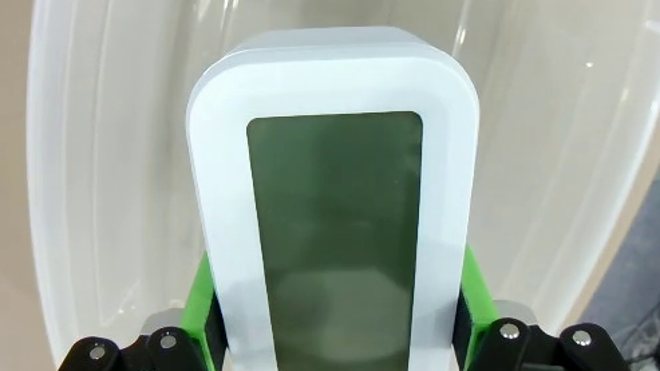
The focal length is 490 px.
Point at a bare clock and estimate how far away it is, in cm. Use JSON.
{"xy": [332, 240], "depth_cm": 10.9}
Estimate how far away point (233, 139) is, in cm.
10.0
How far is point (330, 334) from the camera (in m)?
0.117
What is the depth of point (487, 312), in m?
0.108
